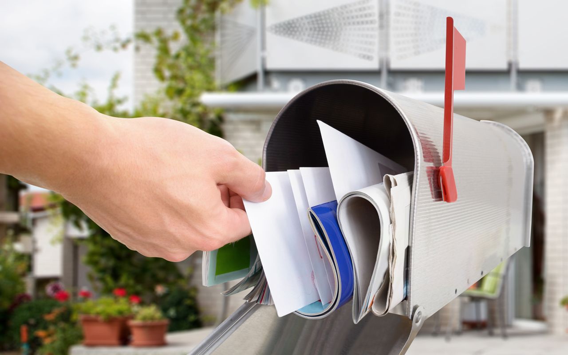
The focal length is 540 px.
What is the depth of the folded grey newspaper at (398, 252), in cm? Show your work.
Edge pixels: (400, 173), (388, 313)
Physical size ≈ 17.0 cm
Apparent size = √((400 - 388)² + (313 - 173)²) = 141 px
Depth = focal length · physical size / apparent size = 540 · 17.0 / 141 = 65.1 cm
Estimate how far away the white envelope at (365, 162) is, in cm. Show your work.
Edge pixels: (317, 120), (348, 192)
Physical size ≈ 11.7 cm
Apparent size = √((348 - 317)² + (192 - 120)²) = 78 px
Depth = focal length · physical size / apparent size = 540 · 11.7 / 78 = 81.0 cm
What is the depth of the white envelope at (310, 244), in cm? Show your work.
Edge pixels: (294, 169), (326, 304)
Physical size ≈ 20.1 cm
Apparent size = √((326 - 294)² + (304 - 169)²) = 139 px
Depth = focal length · physical size / apparent size = 540 · 20.1 / 139 = 78.1 cm
